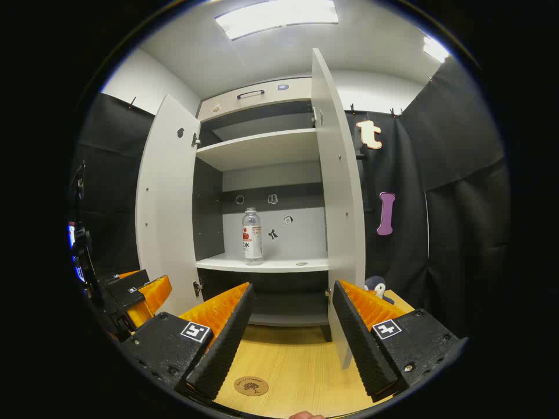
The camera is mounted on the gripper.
What's the camera depth reading for the point at (370, 228)? Roughly is fine. Tell me briefly. Roughly 890mm from the viewpoint.
What's the camera depth reading for the point at (382, 259)? Roughly is fine. Tell me briefly. Roughly 862mm from the viewpoint.
What's the camera depth reading for the point at (379, 305)? Roughly is fine. Tell me briefly. Roughly 85mm from the viewpoint.
